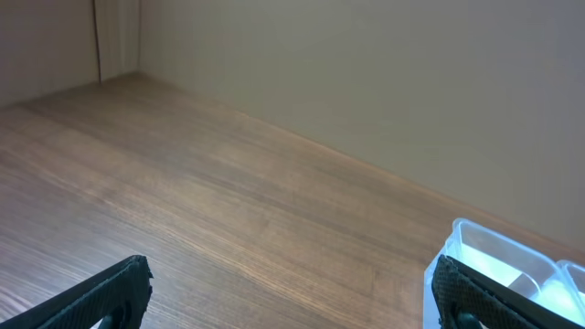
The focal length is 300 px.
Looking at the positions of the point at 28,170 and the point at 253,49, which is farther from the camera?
the point at 253,49

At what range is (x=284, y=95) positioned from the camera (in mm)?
627

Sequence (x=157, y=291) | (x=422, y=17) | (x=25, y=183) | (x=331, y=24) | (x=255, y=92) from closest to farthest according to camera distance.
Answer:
(x=157, y=291) < (x=25, y=183) < (x=422, y=17) < (x=331, y=24) < (x=255, y=92)

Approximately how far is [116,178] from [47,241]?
0.119 m

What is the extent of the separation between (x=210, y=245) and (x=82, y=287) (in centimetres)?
31.1

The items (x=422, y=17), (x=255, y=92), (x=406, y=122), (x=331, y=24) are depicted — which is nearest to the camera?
(x=422, y=17)

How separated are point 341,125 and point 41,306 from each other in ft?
1.936

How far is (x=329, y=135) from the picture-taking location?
0.640m

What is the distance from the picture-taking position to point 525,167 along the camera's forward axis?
55.0cm

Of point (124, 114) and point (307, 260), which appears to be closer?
point (307, 260)

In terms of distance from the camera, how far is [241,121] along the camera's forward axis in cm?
65.0

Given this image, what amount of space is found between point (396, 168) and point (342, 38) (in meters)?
0.286

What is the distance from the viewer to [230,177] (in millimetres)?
485

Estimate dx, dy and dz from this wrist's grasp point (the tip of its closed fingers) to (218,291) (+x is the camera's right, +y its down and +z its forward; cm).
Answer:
(-8.0, 10.4, 22.7)

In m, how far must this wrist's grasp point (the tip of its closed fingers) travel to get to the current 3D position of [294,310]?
0.266

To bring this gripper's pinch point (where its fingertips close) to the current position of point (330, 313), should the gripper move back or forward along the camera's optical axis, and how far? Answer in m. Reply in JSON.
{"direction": "forward", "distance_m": 0.242}

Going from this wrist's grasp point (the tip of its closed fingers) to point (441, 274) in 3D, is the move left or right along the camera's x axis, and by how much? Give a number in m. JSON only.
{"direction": "right", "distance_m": 0.046}

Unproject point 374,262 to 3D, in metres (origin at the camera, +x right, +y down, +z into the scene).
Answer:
(0.116, 0.138, 0.419)

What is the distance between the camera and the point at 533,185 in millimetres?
562

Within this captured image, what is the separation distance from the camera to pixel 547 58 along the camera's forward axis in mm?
460

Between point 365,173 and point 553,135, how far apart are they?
328 mm

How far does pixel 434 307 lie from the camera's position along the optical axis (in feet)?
1.227

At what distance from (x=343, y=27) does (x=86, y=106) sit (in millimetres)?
487

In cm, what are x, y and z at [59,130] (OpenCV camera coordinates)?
(-36.8, -5.5, 46.4)

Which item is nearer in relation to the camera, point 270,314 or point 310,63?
point 270,314

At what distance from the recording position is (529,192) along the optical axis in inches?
22.41

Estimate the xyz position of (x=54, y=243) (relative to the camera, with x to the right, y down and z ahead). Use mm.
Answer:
(-256, 84, 315)
